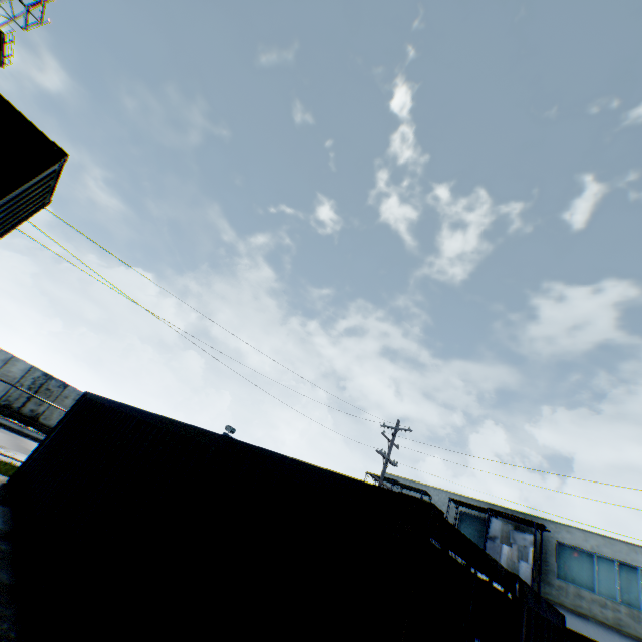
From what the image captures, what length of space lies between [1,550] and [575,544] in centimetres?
3158

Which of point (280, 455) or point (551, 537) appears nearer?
point (280, 455)

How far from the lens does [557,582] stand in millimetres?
22156

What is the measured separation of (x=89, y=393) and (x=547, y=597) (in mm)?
30614

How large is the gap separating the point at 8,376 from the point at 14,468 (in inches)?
575

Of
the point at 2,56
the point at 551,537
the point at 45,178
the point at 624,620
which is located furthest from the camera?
the point at 2,56

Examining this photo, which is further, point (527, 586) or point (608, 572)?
point (608, 572)

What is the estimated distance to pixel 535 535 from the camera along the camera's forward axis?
2253 centimetres

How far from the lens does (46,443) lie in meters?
9.71

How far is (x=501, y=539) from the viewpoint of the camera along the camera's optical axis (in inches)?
918

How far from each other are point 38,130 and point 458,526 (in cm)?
3490

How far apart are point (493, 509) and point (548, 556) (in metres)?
4.31

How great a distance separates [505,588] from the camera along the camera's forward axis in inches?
134

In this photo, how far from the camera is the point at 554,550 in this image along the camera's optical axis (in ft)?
76.3

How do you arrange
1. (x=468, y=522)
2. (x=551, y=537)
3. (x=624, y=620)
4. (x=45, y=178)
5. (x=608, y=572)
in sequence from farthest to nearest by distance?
(x=468, y=522) > (x=551, y=537) > (x=608, y=572) > (x=624, y=620) > (x=45, y=178)

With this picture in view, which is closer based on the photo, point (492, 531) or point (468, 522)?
point (492, 531)

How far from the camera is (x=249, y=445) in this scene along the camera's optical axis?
4047 mm

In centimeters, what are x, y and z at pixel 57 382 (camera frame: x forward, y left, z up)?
(2283, 1873, -439)

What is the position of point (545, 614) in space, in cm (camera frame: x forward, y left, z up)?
(432, -302, -395)

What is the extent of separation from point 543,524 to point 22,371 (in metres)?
37.2

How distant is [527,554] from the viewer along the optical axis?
2202 cm

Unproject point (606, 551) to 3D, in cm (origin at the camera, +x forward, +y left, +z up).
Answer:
(2175, -1934, -1560)

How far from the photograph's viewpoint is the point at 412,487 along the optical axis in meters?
29.7
